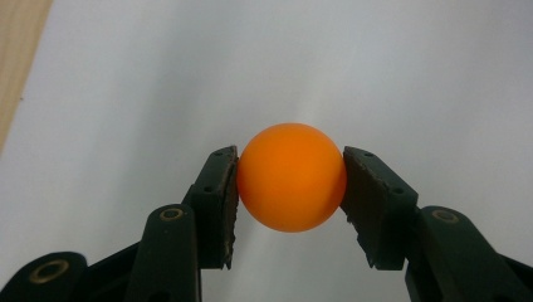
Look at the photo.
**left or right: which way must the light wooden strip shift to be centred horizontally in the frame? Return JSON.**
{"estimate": "right"}

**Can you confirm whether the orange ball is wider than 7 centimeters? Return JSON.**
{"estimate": false}

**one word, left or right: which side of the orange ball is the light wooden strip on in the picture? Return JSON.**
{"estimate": "left"}

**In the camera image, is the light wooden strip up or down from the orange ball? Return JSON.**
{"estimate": "up"}

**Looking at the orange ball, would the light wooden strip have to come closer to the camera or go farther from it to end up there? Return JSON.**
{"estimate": "closer"}

